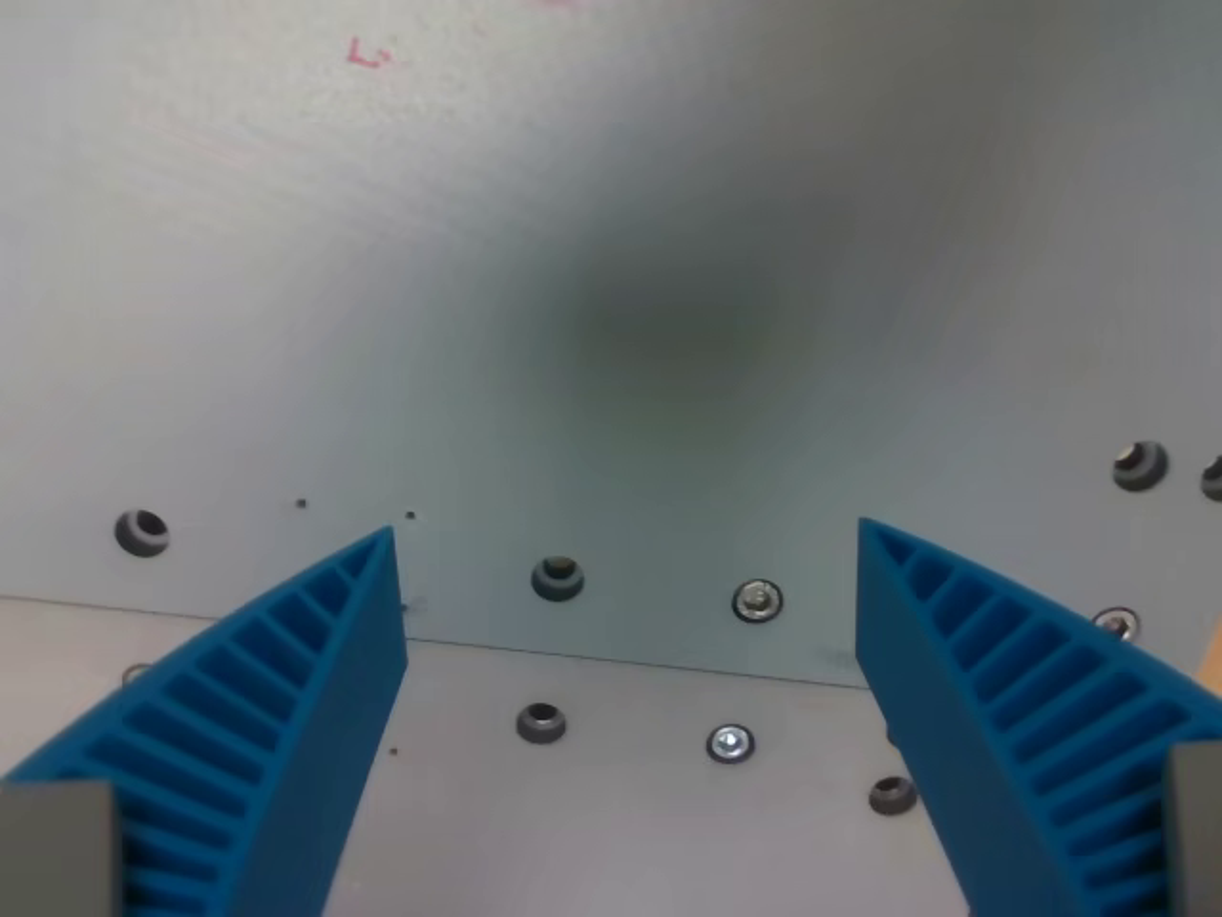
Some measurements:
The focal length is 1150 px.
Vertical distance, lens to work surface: 35.5 cm
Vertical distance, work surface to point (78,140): 0.0 cm
